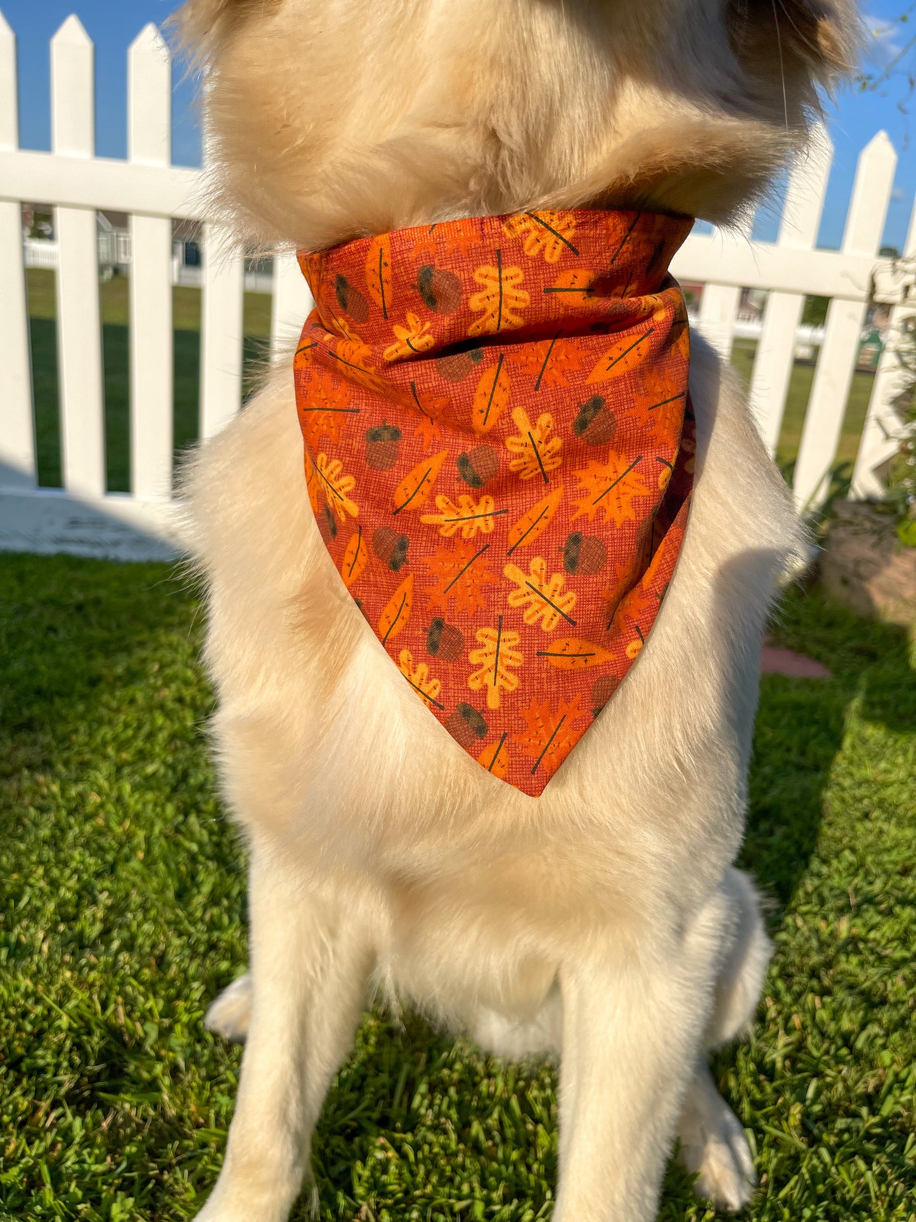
A gripper closing on the fence picket near (77, 270) needs an opening of about 0.2 feet.
